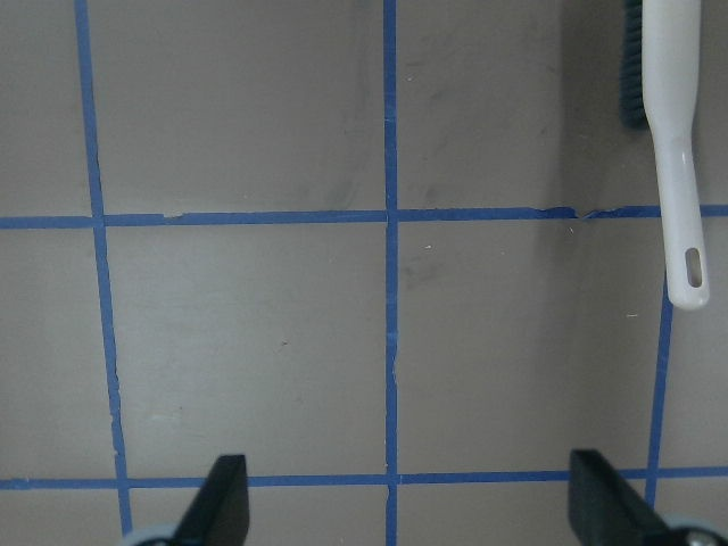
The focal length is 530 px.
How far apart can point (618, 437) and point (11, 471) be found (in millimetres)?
554

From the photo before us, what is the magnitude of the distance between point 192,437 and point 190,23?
0.351 metres

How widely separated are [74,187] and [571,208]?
0.413 meters

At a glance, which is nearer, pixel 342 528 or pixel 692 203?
pixel 692 203

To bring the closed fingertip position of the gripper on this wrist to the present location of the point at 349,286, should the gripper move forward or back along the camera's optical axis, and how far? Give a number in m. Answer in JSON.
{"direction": "forward", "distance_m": 0.291}

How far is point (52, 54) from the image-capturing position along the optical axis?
1.364 feet

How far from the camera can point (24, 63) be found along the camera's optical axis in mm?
417

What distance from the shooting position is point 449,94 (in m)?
0.424

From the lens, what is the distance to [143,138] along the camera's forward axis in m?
0.428

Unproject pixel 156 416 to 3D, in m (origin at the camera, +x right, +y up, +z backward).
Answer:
(-0.192, -0.132, -0.470)

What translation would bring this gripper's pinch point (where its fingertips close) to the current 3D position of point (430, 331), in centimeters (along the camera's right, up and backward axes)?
(4.1, 0.6, -29.8)

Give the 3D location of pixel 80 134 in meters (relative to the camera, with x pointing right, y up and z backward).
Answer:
(-0.236, 0.110, -0.427)

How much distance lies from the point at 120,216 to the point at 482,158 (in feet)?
1.002

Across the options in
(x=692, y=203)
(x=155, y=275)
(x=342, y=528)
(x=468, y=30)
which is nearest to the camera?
(x=692, y=203)

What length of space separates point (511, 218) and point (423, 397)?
0.174 m

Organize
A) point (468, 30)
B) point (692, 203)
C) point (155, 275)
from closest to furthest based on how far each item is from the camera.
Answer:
point (692, 203) < point (468, 30) < point (155, 275)

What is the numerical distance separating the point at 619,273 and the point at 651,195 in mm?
70

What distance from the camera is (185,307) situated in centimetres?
45.3

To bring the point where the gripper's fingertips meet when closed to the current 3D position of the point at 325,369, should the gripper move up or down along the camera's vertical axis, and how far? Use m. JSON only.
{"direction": "down", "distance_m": 0.028}

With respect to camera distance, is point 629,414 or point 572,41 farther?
point 629,414

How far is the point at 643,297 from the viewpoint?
0.453 m

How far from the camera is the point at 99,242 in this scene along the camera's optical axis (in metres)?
0.443

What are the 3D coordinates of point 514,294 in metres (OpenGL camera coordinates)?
(0.124, -0.021, -0.452)

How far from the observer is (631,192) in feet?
1.437

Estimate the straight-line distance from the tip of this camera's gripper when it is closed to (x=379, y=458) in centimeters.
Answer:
33.8

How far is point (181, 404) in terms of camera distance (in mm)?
468

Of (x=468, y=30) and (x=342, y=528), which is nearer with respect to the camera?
(x=468, y=30)
